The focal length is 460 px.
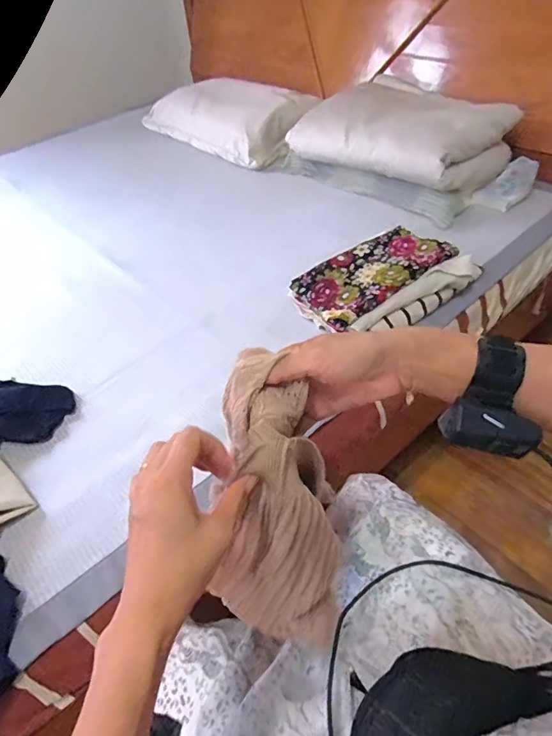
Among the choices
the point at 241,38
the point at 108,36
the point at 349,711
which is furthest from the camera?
the point at 108,36

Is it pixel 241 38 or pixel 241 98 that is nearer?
pixel 241 98

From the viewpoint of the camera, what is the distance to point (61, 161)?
147.4 centimetres

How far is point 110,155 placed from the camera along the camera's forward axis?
1.512 metres

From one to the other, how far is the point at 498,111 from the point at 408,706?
119.0 centimetres

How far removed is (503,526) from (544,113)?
3.364ft

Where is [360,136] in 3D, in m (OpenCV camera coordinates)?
(0.203, -0.560, 1.115)

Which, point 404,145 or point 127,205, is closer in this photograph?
point 404,145

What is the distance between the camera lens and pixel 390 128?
3.544 feet

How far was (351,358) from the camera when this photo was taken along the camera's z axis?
35.0 centimetres

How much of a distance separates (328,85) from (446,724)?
73.41 inches

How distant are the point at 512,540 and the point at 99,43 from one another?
2777 millimetres

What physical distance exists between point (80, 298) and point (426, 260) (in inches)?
29.57

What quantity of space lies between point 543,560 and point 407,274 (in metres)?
0.743

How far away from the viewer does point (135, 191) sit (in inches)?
55.83

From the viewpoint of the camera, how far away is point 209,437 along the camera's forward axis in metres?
0.351

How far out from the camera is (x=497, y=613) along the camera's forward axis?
0.511 meters

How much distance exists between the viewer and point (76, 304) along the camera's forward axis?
1043 millimetres

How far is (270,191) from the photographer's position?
1.335 meters

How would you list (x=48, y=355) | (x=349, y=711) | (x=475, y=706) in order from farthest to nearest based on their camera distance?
(x=48, y=355) → (x=349, y=711) → (x=475, y=706)

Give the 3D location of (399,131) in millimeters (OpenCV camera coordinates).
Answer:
(286, -547, 1067)

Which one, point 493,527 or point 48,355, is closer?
point 48,355

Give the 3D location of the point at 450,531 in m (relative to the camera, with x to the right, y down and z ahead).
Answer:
(0.234, 0.220, 0.618)
